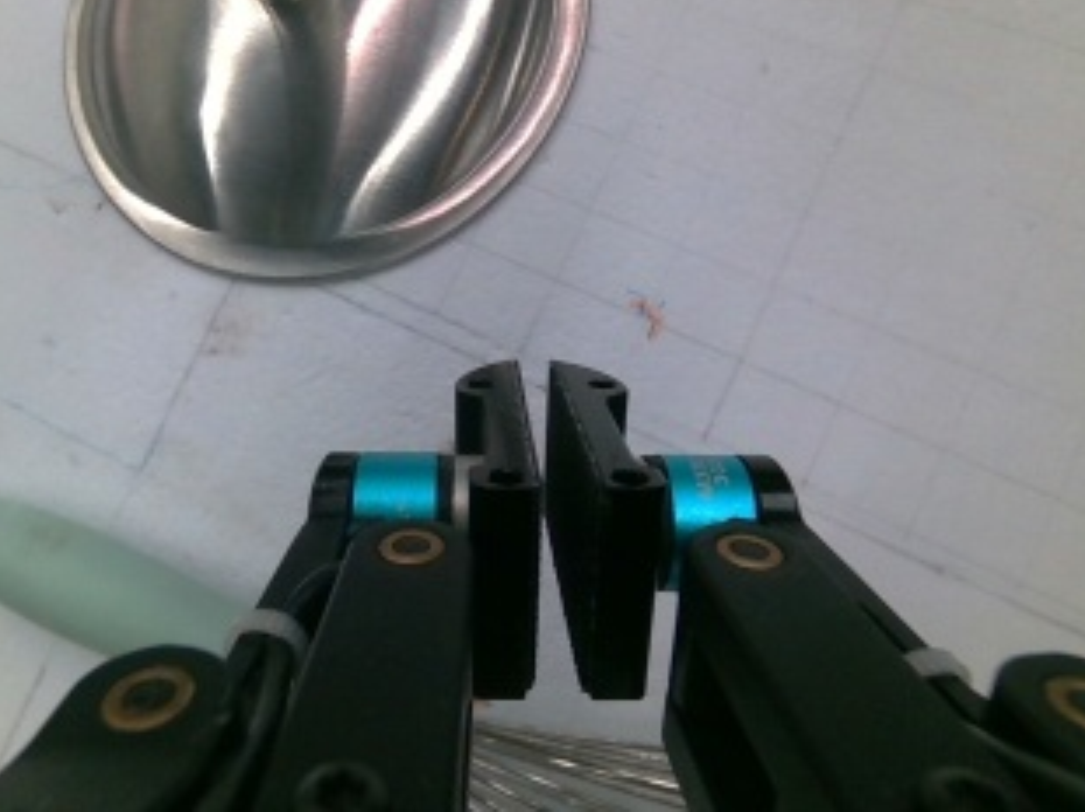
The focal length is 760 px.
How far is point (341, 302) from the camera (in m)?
0.195
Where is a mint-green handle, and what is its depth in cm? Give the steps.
Pixel: (99, 593)
Edge pixels: (45, 627), (94, 530)
Size in pixels = sqrt((94 - 45)^2 + (627 - 530)^2) = 109 px
Physical size ≈ 2.5 cm
Distance from the camera = focal length * physical size / size in pixels = 760 * 2.5 / 109 = 17.4 cm
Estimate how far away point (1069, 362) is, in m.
0.166
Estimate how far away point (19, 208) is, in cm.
21.5
